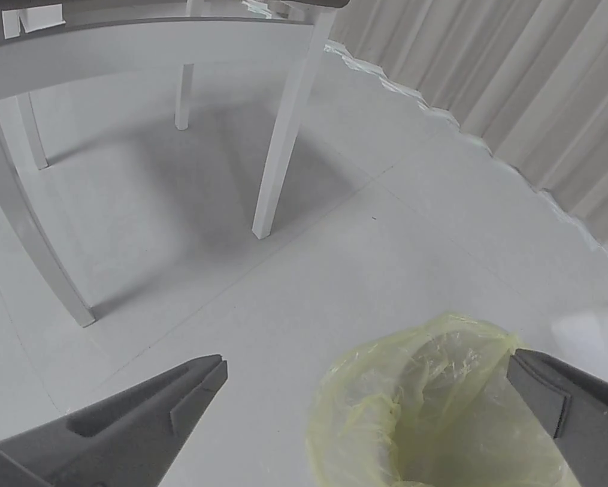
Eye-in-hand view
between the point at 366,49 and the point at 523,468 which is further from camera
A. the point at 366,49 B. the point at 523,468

A

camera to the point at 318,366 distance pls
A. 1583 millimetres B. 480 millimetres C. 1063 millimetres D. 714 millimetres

B

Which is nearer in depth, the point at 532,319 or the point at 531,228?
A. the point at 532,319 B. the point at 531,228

A

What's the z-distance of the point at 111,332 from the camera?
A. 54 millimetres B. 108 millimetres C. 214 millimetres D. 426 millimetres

D

